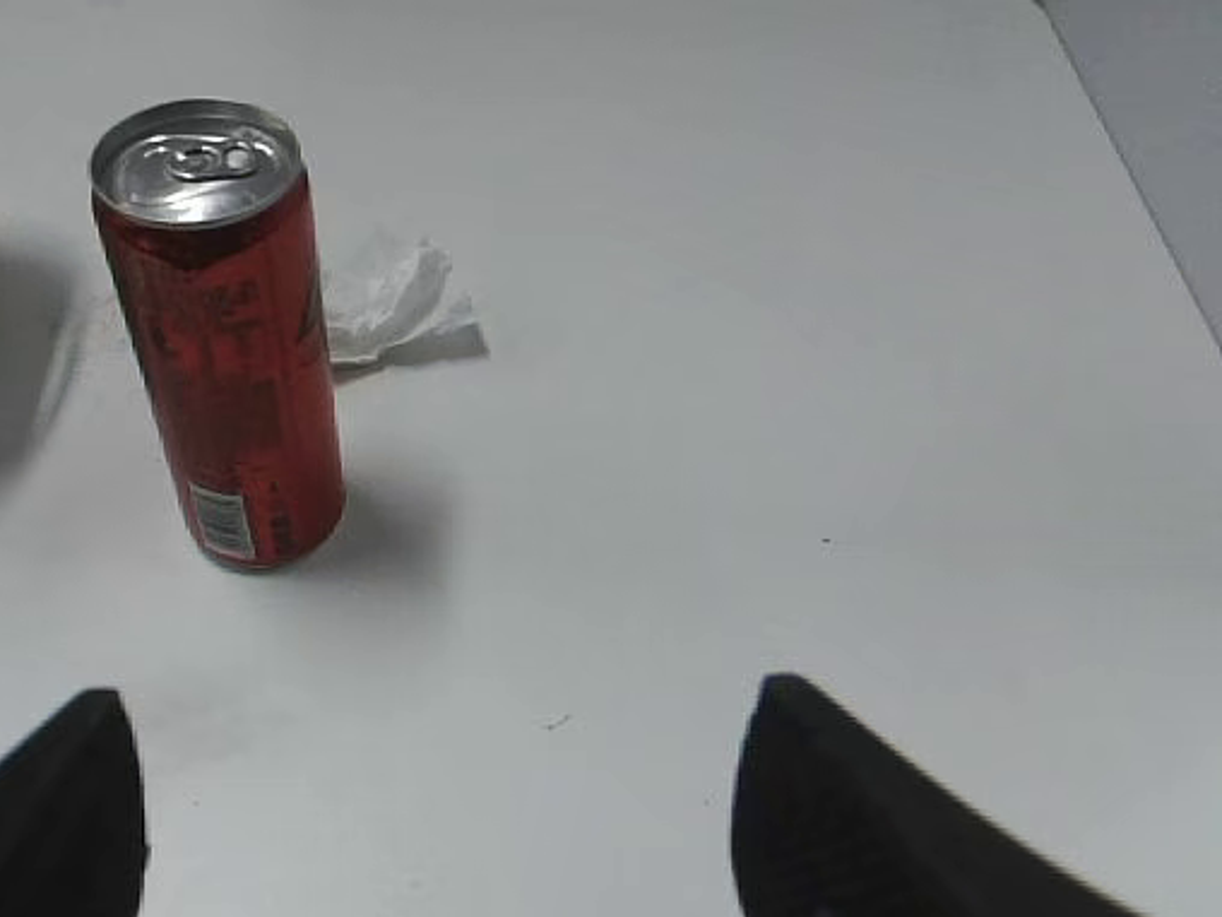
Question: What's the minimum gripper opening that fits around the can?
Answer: For the can, the width is 5.3 centimetres.

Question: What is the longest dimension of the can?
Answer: The actual length of the can is close to 14.6 centimetres.

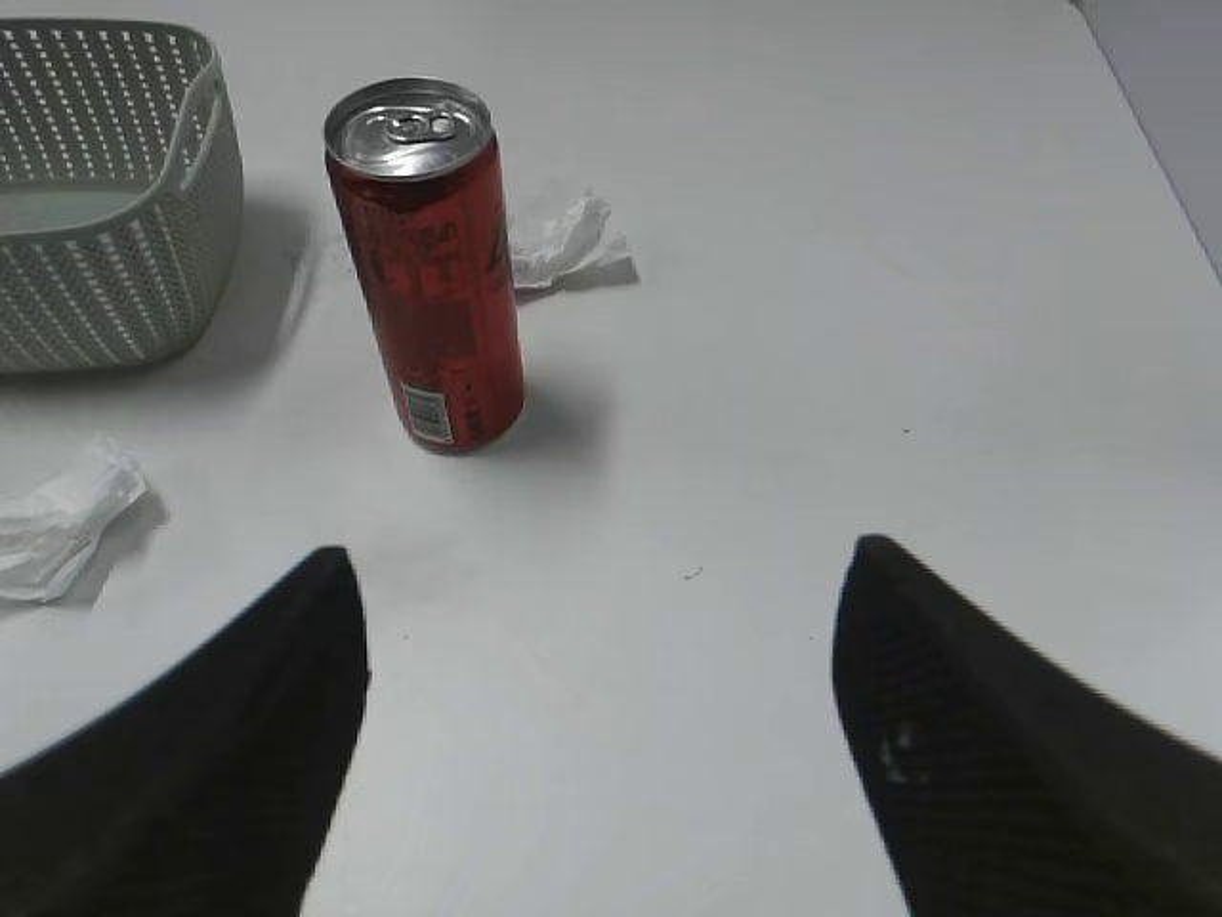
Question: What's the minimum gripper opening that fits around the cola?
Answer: For the cola, the width is 5.4 centimetres.

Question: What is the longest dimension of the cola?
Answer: The actual length of the cola is close to 14.8 centimetres.

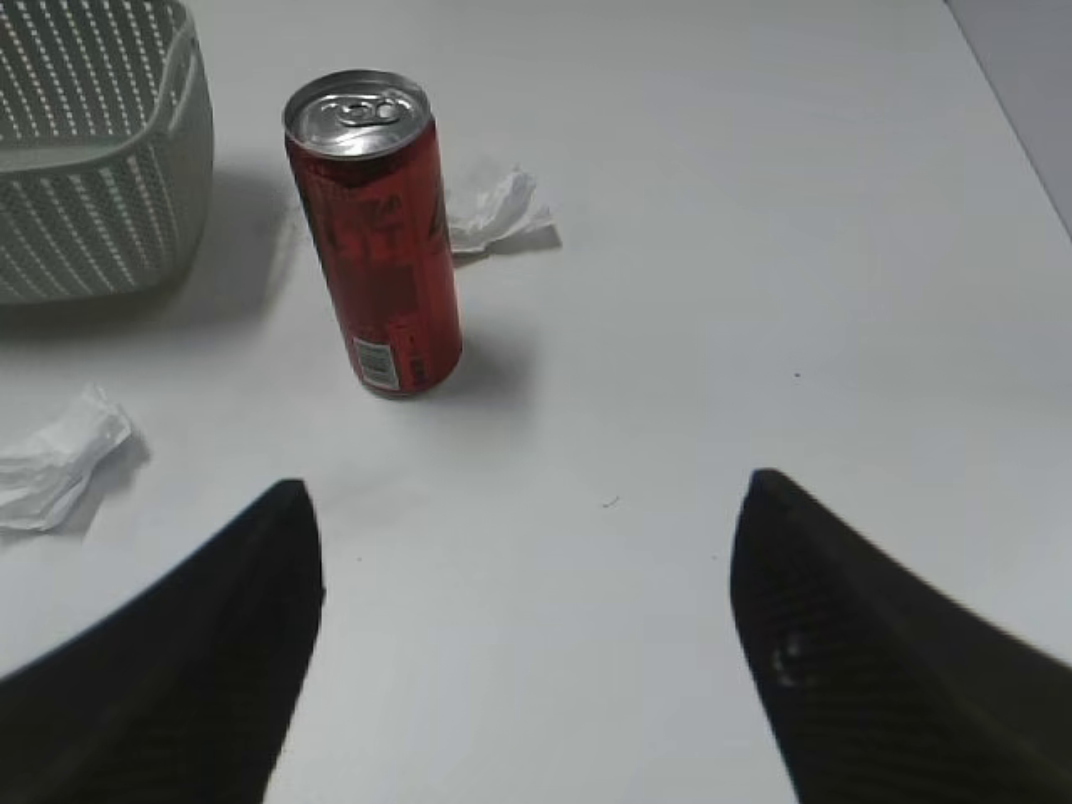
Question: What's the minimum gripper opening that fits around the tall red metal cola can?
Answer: For the tall red metal cola can, the width is 5.3 centimetres.

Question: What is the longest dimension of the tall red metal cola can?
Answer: The actual length of the tall red metal cola can is close to 14.8 centimetres.

